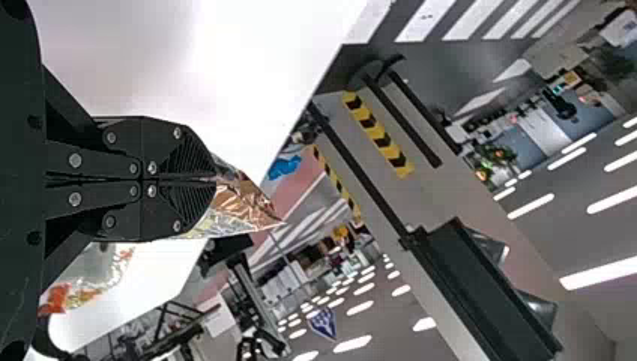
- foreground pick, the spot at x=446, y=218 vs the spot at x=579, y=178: The spot at x=446, y=218.
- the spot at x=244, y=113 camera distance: 1.7 ft.
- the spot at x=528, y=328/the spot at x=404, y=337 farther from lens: The spot at x=404, y=337.
